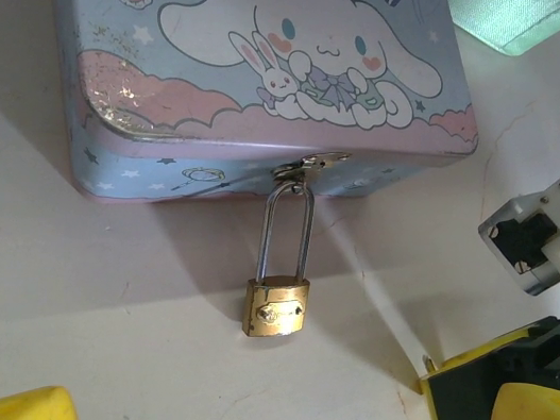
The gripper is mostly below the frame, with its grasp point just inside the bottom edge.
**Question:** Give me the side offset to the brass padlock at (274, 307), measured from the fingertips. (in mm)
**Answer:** Left: 3 mm.

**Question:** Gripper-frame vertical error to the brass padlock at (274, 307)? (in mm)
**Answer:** Down: 34 mm.

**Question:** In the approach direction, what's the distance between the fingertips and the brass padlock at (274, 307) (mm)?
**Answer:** 92 mm.

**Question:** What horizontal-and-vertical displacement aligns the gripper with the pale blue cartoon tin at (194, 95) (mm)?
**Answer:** Left: 27 mm; up: 60 mm.

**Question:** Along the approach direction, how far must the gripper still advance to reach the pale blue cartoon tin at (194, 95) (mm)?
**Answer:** 67 mm.

